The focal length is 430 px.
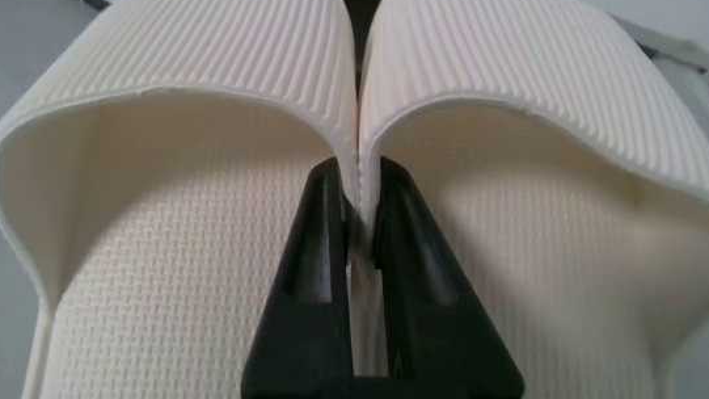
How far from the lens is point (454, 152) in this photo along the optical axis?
0.499ft

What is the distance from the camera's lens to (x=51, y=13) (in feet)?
4.785

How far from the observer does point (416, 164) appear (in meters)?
0.150

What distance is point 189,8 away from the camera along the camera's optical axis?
0.147 metres

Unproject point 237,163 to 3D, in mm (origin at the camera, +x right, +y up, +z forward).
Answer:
(-42, 13, 152)

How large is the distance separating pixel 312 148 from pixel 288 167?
0.035 feet

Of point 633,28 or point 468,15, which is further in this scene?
point 633,28

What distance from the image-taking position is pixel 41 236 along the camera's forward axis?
4.98 inches

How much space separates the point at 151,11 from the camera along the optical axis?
146mm

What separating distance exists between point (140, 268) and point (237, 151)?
51 millimetres

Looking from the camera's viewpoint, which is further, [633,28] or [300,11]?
[633,28]

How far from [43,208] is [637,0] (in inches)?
13.94

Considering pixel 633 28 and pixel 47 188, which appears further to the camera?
pixel 633 28

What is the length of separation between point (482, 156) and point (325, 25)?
0.232ft

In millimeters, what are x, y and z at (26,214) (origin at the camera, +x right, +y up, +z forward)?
(-97, -4, 121)

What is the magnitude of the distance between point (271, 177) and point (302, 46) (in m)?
0.046

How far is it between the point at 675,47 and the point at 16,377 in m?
1.328

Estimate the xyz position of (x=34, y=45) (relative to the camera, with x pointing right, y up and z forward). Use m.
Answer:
(-1.090, 0.525, 1.391)

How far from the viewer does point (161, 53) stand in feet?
0.400

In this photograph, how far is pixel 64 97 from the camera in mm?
109

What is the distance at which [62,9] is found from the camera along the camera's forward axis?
147.3cm
